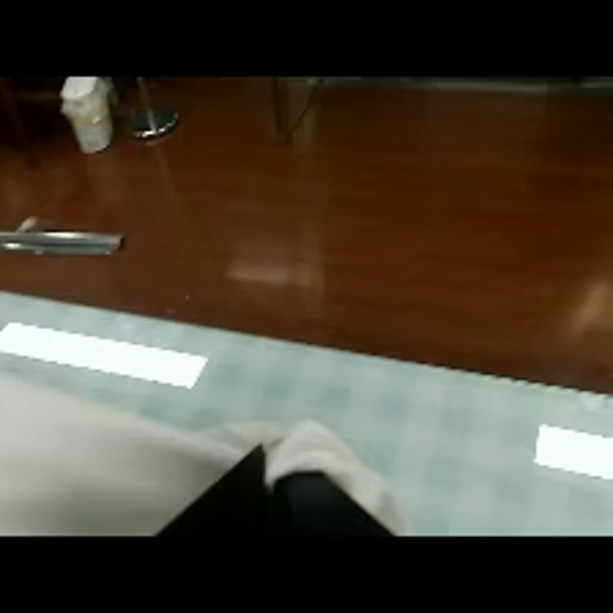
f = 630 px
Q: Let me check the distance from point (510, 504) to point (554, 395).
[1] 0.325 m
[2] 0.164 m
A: 2
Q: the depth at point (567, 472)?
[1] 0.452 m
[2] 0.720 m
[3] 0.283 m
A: 2
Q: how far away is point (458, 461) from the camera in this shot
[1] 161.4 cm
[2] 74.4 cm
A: 2
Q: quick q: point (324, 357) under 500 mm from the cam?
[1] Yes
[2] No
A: 2
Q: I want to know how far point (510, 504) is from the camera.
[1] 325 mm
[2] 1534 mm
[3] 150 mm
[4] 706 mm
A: 4
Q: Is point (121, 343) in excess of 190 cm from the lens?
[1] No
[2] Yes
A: 1
